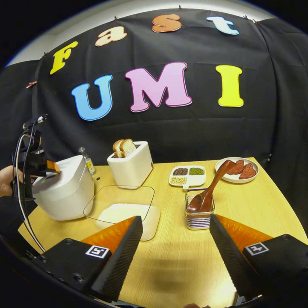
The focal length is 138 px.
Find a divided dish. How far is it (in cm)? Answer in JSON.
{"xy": [187, 175], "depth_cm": 60.7}
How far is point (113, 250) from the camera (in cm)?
6.9
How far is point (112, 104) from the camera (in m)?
0.713
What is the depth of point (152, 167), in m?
0.712
